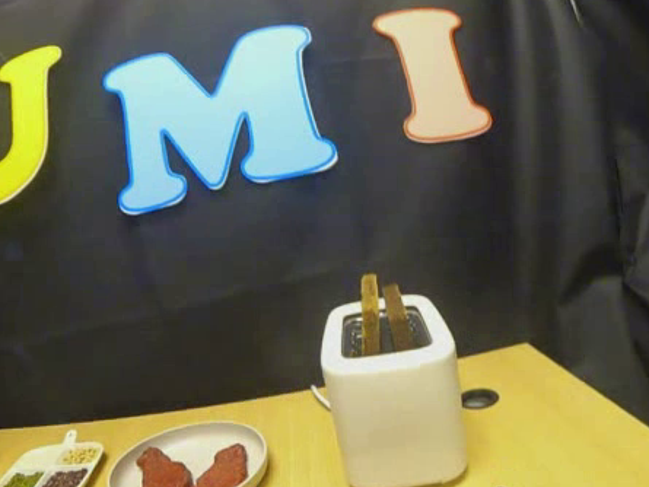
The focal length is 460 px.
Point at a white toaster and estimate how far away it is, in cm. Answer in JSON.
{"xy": [395, 395], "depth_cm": 37.0}
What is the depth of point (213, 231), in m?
0.704
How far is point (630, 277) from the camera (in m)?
0.706
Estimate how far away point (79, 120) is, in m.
0.608
